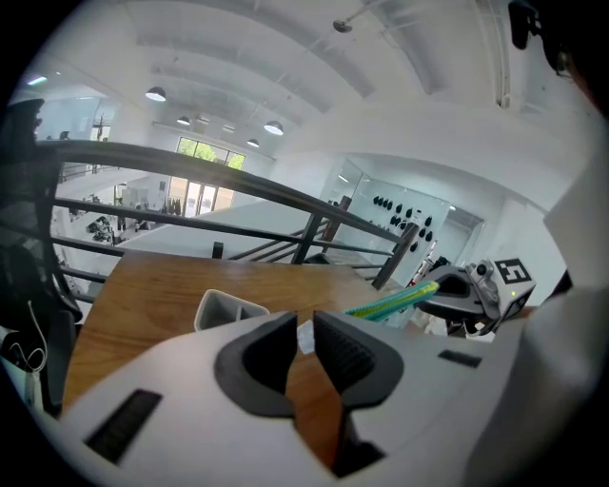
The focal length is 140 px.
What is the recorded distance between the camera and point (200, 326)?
6.34 inches

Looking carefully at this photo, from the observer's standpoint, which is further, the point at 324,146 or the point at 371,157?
the point at 324,146

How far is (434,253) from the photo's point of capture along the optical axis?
13.599ft

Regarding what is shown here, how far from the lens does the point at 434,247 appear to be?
4123 mm

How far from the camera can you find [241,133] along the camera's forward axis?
4.65m

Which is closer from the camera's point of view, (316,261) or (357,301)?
(357,301)

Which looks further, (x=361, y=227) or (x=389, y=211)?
(x=389, y=211)

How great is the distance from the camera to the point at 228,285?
0.36m

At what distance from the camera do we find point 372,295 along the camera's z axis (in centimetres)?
61.3

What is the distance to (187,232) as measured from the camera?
5.488 feet

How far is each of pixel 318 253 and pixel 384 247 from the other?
214.8cm

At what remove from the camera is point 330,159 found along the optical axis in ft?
11.06

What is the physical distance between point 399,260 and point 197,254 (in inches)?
114.40

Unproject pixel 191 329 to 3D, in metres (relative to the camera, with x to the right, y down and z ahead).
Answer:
(-0.223, 0.176, 0.210)

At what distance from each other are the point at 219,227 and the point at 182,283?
29.3 centimetres

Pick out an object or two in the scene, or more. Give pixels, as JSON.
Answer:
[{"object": "pouch", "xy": [394, 302]}]

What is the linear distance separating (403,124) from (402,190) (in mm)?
2126

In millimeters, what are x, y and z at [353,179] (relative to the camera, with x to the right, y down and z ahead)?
(1513, -1915, 4113)
